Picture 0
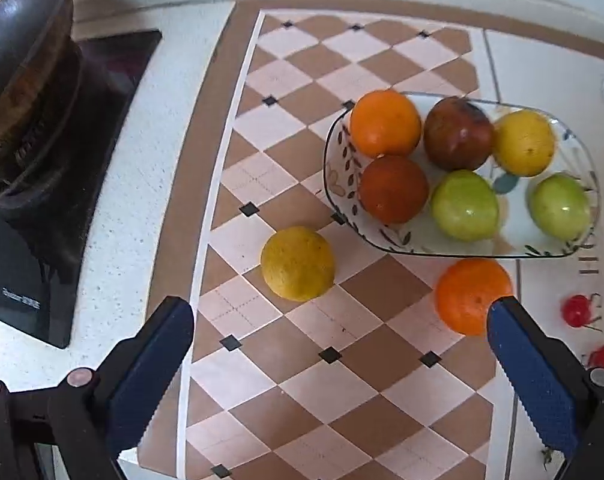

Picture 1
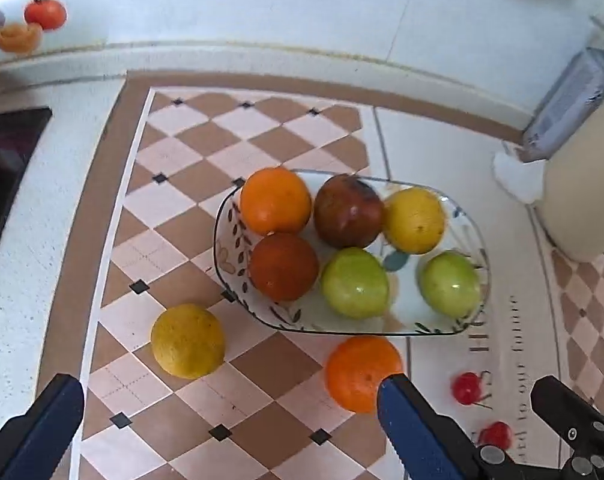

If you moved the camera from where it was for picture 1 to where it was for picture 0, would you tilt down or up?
down
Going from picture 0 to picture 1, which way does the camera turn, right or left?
right
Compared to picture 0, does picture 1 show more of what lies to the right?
yes
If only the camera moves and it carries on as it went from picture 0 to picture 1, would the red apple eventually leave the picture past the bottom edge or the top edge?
the bottom edge
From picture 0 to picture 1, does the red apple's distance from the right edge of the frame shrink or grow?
grow
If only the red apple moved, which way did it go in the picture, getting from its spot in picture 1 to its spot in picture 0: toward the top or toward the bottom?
toward the top
